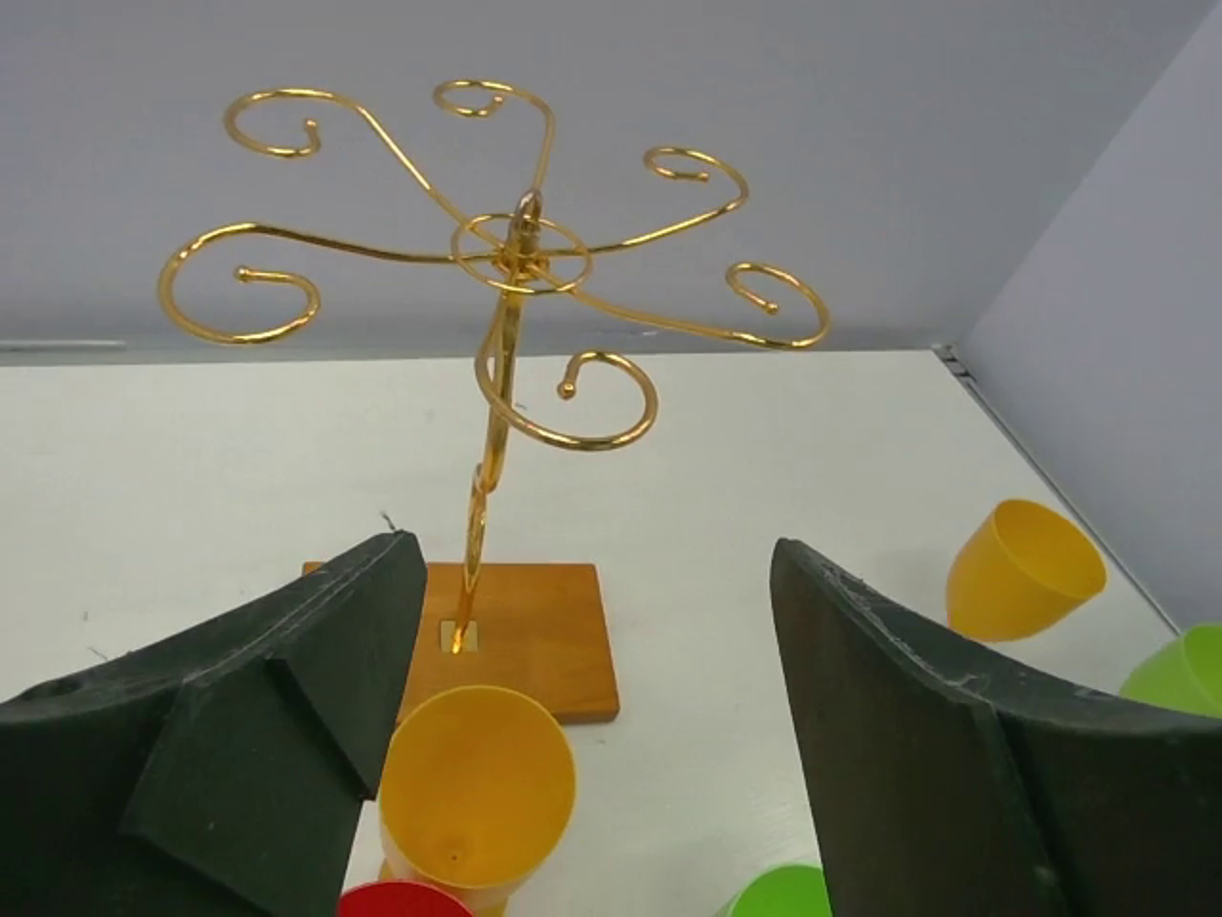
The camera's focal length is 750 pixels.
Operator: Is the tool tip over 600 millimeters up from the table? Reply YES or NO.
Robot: NO
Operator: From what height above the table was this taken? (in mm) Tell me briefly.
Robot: The camera is at 488 millimeters.
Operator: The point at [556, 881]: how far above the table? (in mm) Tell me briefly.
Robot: It's 0 millimeters up.
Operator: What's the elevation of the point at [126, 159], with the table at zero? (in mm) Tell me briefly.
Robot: Its height is 165 millimeters.
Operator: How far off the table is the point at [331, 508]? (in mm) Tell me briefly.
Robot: It's 0 millimeters up.
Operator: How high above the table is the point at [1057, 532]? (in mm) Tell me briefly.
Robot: Its height is 156 millimeters.
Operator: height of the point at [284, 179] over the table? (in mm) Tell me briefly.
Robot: It's 158 millimeters up.
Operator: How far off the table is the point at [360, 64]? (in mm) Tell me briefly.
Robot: Its height is 255 millimeters.
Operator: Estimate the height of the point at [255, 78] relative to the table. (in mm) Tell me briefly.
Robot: Its height is 236 millimeters.
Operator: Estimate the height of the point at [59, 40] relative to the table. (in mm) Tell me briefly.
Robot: It's 244 millimeters up.
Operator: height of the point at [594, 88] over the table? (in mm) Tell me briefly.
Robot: It's 258 millimeters up.
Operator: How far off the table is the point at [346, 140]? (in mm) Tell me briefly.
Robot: It's 195 millimeters up.
